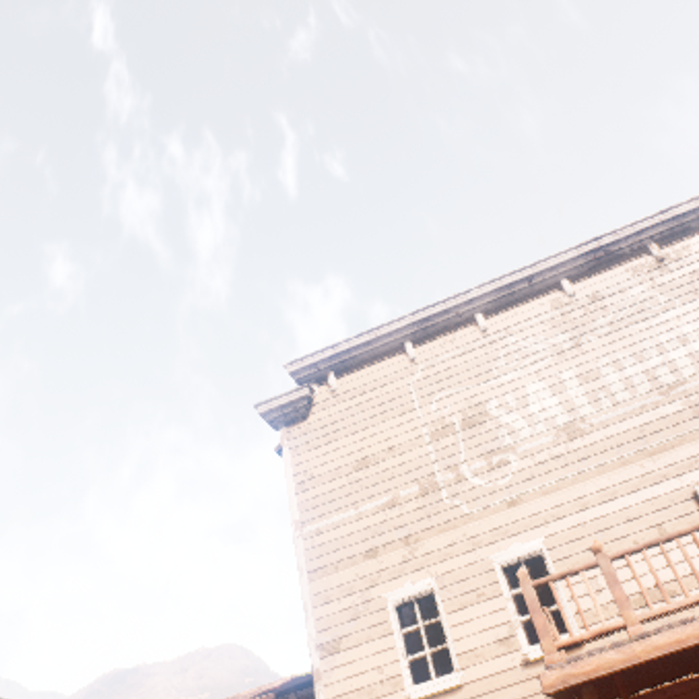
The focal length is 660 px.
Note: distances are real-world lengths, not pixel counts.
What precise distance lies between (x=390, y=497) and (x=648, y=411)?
5.12m

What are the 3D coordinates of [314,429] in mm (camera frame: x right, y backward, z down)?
(-710, -14657, 1677)

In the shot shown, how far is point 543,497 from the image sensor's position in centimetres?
1200

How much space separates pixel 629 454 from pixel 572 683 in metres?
5.34

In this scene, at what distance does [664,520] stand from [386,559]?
488cm

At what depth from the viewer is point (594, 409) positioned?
12.5 meters

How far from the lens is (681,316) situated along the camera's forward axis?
42.1 ft

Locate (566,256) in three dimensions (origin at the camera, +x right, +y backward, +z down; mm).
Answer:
(4826, -14242, -2102)

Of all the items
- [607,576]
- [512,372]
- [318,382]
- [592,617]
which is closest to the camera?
[607,576]

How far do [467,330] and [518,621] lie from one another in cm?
596

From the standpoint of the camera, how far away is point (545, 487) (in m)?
12.1

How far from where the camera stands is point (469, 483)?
1267 cm

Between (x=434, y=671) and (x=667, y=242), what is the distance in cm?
969

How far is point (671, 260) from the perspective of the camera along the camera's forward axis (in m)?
13.6

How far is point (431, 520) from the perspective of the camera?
12.6m

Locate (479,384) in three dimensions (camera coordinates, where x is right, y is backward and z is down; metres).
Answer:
(2.75, -13.72, 0.67)

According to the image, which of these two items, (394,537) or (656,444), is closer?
(656,444)

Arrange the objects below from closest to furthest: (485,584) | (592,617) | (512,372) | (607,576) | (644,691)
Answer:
(607,576), (644,691), (592,617), (485,584), (512,372)

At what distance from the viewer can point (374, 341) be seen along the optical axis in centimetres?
1510

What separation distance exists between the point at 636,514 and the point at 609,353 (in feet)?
10.6

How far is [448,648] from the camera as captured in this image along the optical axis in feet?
39.2

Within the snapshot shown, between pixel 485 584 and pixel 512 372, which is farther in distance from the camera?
pixel 512 372

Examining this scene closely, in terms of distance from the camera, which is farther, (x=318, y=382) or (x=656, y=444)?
(x=318, y=382)
